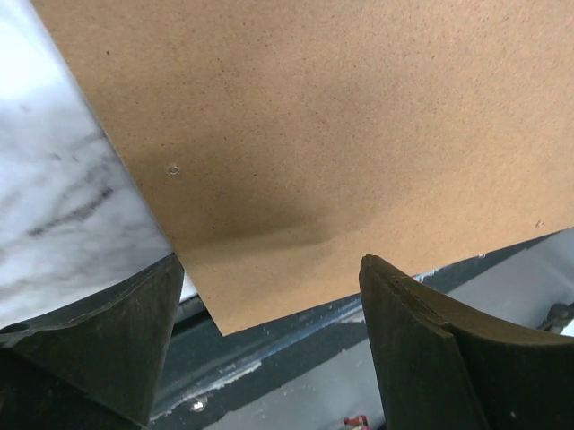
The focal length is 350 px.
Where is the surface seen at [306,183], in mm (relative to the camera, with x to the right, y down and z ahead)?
(7, -15, 142)

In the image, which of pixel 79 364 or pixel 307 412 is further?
pixel 307 412

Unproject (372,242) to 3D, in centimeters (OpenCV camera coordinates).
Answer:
(4.2, 1.2, 17.6)

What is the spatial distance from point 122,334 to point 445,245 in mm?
168

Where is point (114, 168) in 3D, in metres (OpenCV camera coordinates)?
(-0.056, -0.016, 0.112)

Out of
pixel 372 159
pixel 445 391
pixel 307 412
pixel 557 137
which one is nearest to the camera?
pixel 445 391

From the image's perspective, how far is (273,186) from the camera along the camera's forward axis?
138 mm

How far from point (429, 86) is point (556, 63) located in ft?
0.199

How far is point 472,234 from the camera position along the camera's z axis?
7.74 inches

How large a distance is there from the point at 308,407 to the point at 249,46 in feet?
1.112

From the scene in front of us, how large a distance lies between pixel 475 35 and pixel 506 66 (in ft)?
0.075

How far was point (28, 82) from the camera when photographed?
89 mm

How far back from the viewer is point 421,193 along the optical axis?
0.165 metres

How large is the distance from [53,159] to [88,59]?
3.3 cm

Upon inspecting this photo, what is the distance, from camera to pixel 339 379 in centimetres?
33.2

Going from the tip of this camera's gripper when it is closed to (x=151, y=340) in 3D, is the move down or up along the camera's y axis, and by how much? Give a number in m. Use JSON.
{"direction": "down", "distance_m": 0.020}

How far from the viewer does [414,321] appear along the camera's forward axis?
86 millimetres

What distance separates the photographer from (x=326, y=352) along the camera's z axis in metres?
0.276

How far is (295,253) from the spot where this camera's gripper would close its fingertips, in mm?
19

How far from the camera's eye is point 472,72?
134 millimetres

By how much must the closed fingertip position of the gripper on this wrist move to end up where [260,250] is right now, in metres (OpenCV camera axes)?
(-0.006, -0.005, 0.008)

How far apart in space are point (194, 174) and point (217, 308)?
78 millimetres

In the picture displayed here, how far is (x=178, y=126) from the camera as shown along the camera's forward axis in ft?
0.361

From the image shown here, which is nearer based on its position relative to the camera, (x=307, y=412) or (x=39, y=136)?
(x=39, y=136)

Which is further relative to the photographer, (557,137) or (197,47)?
(557,137)

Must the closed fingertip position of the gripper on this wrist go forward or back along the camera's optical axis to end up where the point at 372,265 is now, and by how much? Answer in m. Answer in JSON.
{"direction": "back", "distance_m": 0.022}

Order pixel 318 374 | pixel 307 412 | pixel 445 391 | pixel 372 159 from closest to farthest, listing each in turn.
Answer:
1. pixel 445 391
2. pixel 372 159
3. pixel 318 374
4. pixel 307 412
